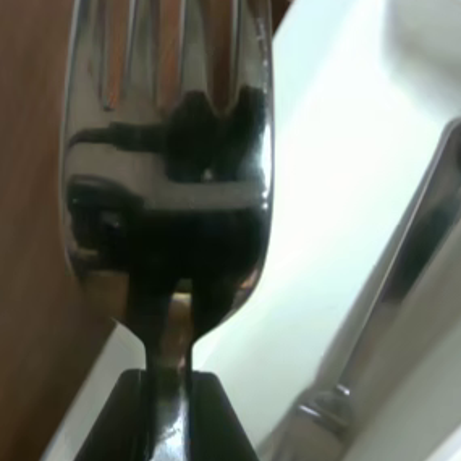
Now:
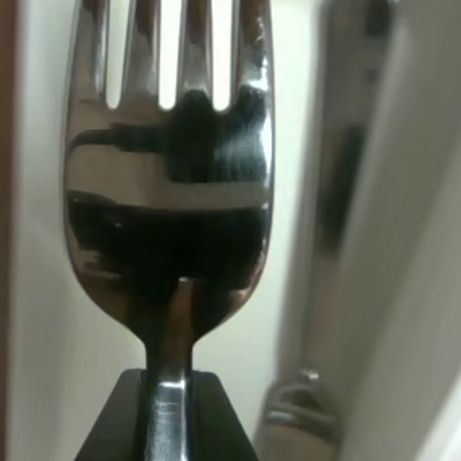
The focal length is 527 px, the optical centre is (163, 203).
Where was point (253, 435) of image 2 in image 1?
[276, 423]
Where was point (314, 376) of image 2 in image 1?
[346, 391]
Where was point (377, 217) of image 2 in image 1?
[439, 286]
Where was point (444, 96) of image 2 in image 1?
out of view
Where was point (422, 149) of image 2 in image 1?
out of view
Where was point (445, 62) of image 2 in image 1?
out of view
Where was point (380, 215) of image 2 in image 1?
[442, 285]
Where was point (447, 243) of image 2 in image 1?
out of view
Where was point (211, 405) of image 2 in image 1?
on the gripper
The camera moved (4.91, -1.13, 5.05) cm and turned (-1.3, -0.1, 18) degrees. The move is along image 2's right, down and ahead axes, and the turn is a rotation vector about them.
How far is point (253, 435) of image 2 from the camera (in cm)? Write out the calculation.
Match in image 1: (276, 423)
Lens distortion: small
Without the rotation = (276, 423) rotated by (1.3, 0.1, -18) degrees = (336, 364)
Disparity in x = 336 − 253 = 83 px
Pixels from centre = 336 − 163 = 173 px
Depth = (focal length × move right − pixels from centre × move ahead) ÷ disparity = (527 × 4.91 − 173 × 5.05) ÷ 83 = (2587.57 − 873.65) ÷ 83 = 1713.92 ÷ 83 = 20.6 cm
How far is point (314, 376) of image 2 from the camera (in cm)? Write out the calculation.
Match in image 1: (346, 391)
Lens distortion: small
Without the rotation = (346, 391) rotated by (1.3, 0.1, -18) degrees = (393, 313)
Disparity in x = 393 − 314 = 79 px
Pixels from centre = 393 − 163 = 230 px
Depth = (focal length × move right − pixels from centre × move ahead) ÷ disparity = (527 × 4.91 − 230 × 5.05) ÷ 79 = (2587.57 − 1161.5) ÷ 79 = 1426.07 ÷ 79 = 18.1 cm
